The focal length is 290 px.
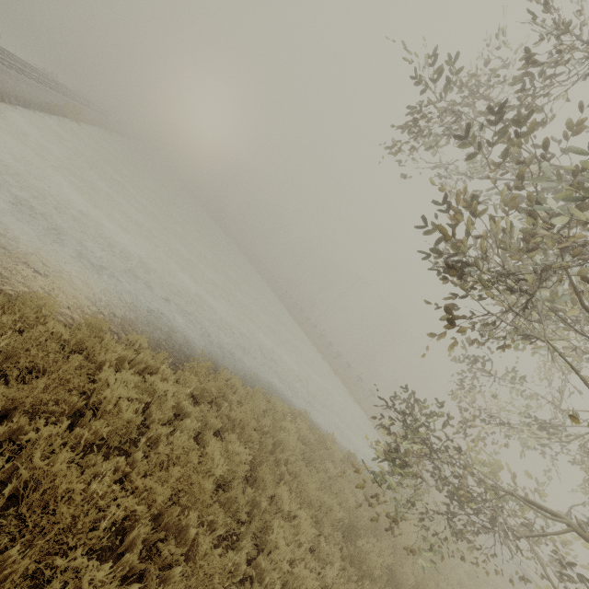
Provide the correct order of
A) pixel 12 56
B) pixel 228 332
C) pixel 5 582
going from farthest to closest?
pixel 12 56
pixel 228 332
pixel 5 582

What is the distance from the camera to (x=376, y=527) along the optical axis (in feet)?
27.9

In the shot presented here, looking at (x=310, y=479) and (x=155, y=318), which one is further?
(x=155, y=318)

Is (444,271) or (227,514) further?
(227,514)

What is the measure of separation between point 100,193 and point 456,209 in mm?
17442

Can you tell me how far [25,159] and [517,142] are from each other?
14715mm

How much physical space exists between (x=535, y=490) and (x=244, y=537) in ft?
18.7

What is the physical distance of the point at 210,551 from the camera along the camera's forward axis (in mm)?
3818

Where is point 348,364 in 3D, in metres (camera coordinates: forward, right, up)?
(31.06, 5.68, -7.43)

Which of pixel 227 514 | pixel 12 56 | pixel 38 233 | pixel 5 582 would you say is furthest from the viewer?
pixel 12 56

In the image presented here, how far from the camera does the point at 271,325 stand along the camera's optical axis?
893 inches

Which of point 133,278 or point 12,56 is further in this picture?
point 12,56

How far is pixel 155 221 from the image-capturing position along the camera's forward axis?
2055 centimetres

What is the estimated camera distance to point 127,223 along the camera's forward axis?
14570mm

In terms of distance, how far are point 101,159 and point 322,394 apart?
2378cm

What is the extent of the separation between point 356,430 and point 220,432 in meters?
12.8

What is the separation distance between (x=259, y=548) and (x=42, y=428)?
3.94 metres

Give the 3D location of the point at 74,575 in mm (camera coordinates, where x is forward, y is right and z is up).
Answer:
(2627, -1966, -2508)

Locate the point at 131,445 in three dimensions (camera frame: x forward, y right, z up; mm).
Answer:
(4488, -2490, -2307)
